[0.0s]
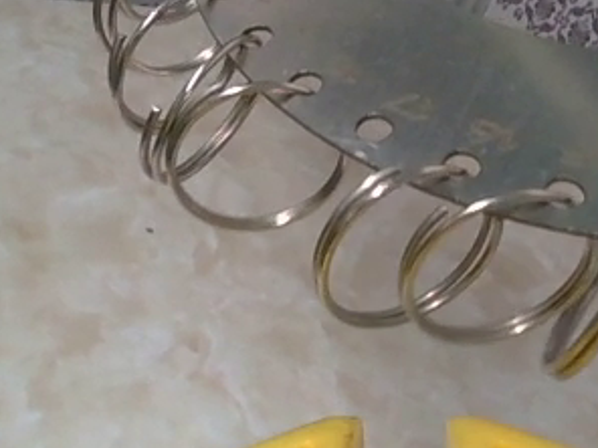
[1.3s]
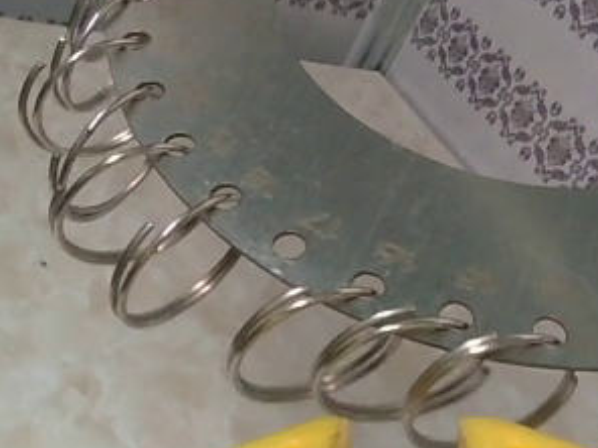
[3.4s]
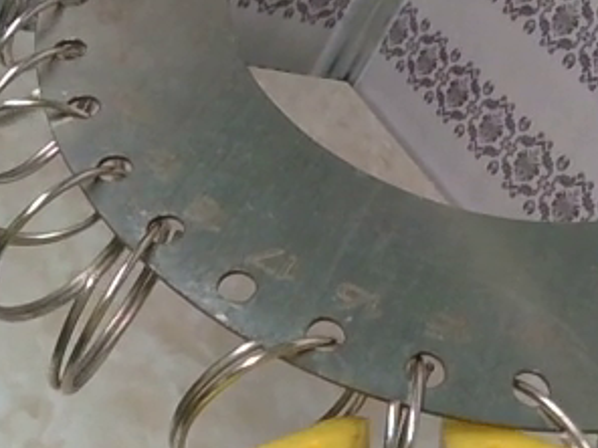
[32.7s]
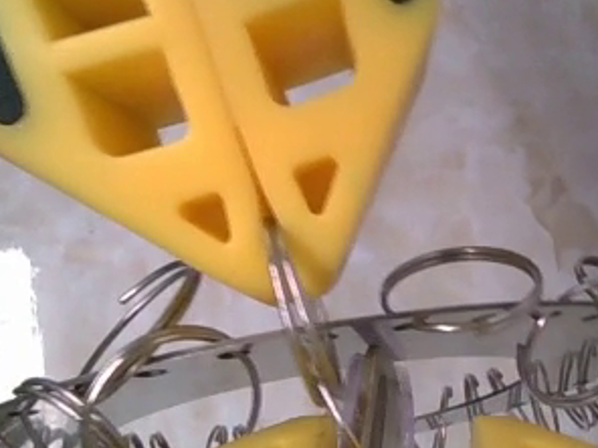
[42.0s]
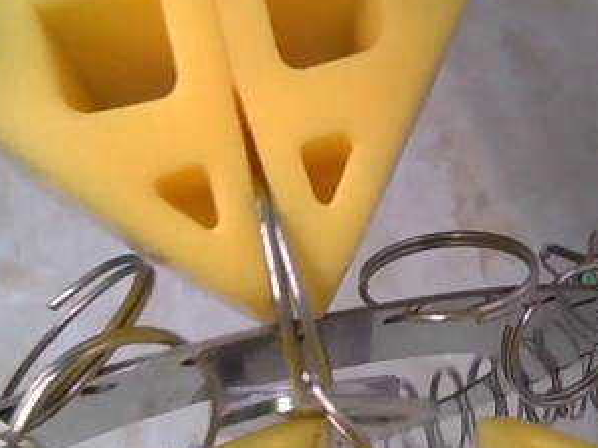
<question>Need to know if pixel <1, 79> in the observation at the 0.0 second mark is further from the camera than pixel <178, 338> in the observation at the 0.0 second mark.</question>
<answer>yes</answer>
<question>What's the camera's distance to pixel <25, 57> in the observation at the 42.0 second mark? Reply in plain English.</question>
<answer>Pixel <25, 57> in the observation at the 42.0 second mark is at a depth of 7.0 cm.</answer>
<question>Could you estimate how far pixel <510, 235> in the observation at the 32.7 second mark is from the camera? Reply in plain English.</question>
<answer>The distance from the camera to pixel <510, 235> in the observation at the 32.7 second mark is 34.9 cm.</answer>
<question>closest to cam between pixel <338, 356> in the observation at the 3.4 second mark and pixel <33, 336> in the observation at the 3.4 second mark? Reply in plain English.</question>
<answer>Pixel <338, 356> in the observation at the 3.4 second mark and pixel <33, 336> in the observation at the 3.4 second mark differ in depth, and the closer of them is pixel <338, 356> in the observation at the 3.4 second mark.</answer>
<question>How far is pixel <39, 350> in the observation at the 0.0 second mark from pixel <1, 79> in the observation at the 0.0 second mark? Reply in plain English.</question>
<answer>A string stretched from pixel <39, 350> in the observation at the 0.0 second mark to pixel <1, 79> in the observation at the 0.0 second mark would measure 23.2 cm.</answer>
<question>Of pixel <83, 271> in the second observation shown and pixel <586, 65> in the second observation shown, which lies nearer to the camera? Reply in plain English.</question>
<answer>Of pixel <83, 271> in the second observation shown and pixel <586, 65> in the second observation shown, the shallower in depth is pixel <83, 271> in the second observation shown.</answer>
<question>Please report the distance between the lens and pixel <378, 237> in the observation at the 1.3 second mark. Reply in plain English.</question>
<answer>The distance from the camera to pixel <378, 237> in the observation at the 1.3 second mark is 10.2 cm.</answer>
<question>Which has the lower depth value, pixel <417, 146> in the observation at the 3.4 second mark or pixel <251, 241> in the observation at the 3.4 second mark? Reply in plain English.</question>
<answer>Of pixel <417, 146> in the observation at the 3.4 second mark and pixel <251, 241> in the observation at the 3.4 second mark, the one in front from the camera's view is pixel <251, 241> in the observation at the 3.4 second mark.</answer>
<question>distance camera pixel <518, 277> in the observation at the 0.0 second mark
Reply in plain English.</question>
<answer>Pixel <518, 277> in the observation at the 0.0 second mark lies at roughly 55.5 cm from the camera.</answer>
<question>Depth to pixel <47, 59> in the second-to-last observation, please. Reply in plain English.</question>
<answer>The image puts pixel <47, 59> in the second-to-last observation at a depth of 8.5 cm.</answer>
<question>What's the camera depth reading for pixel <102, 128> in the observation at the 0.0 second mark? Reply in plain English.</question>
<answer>The estimated depth of pixel <102, 128> in the observation at the 0.0 second mark from the camera is 54.7 cm.</answer>
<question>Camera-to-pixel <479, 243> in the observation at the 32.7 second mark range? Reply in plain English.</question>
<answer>Looking through the camera, pixel <479, 243> in the observation at the 32.7 second mark is about 34.9 cm away.</answer>
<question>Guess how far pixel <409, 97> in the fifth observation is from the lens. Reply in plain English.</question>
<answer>Pixel <409, 97> in the fifth observation has a depth from the camera of 7.6 cm.</answer>
